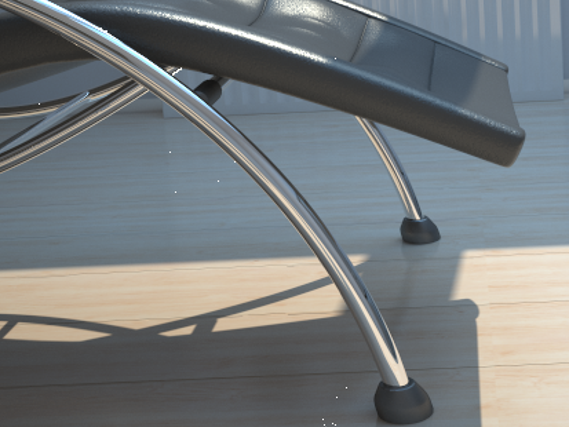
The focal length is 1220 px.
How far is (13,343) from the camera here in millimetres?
2009

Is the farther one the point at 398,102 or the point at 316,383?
the point at 316,383

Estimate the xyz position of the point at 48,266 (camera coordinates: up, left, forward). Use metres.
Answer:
(-0.10, 0.44, 2.39)

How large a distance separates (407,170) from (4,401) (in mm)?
1325

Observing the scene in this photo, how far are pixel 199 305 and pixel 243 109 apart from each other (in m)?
1.65

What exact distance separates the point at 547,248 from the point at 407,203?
0.28 meters

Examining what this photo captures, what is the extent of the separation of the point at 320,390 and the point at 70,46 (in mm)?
573

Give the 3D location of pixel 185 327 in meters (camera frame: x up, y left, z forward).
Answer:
(-0.18, 0.15, 2.01)

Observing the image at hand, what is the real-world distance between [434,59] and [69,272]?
80 cm

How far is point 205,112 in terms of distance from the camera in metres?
1.53

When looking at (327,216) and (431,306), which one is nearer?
(431,306)

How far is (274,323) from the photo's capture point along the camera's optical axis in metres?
1.99

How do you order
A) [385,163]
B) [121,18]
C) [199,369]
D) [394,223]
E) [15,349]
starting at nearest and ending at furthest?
1. [121,18]
2. [199,369]
3. [15,349]
4. [385,163]
5. [394,223]

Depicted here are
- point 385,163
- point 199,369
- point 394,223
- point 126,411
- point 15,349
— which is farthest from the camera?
point 394,223

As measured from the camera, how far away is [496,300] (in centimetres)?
199

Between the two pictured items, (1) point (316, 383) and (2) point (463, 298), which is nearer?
(1) point (316, 383)

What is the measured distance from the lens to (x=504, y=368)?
1.73 m

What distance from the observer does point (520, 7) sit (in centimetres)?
349

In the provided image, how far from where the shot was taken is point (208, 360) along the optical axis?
1.86m

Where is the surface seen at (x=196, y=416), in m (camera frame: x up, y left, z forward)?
(-0.27, 0.11, 1.68)

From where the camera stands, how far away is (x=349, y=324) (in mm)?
1949

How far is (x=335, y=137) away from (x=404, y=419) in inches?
69.8

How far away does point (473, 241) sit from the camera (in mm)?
2300
